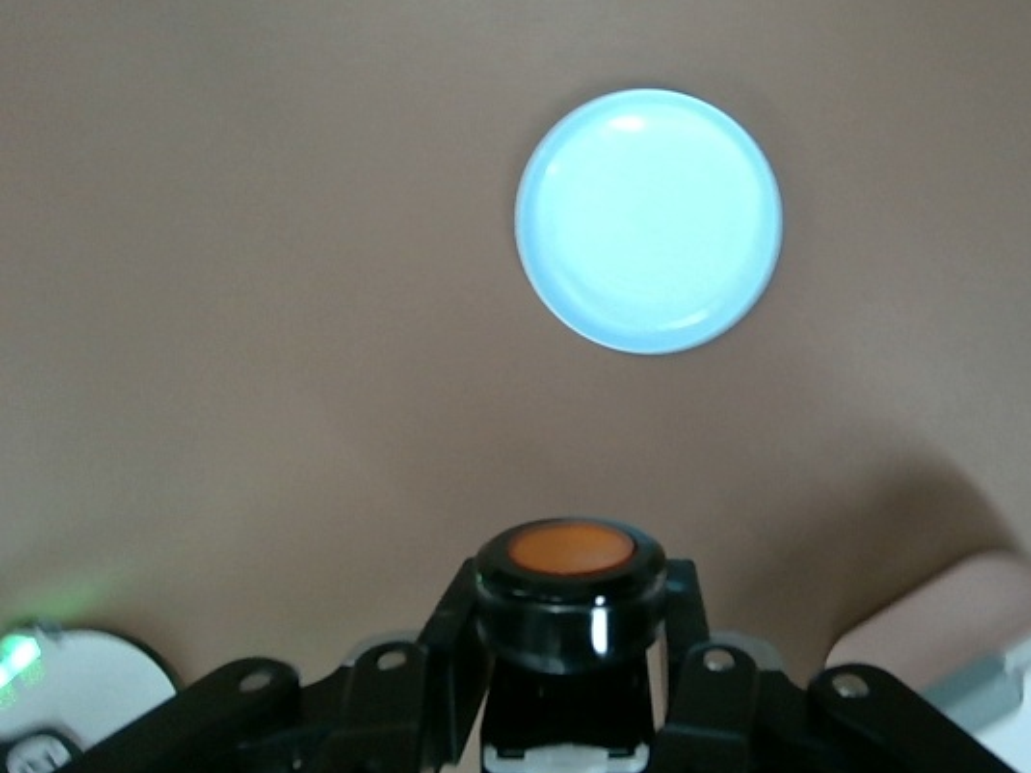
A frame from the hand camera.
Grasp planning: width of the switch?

about 3.2 centimetres

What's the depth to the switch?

about 13.7 centimetres

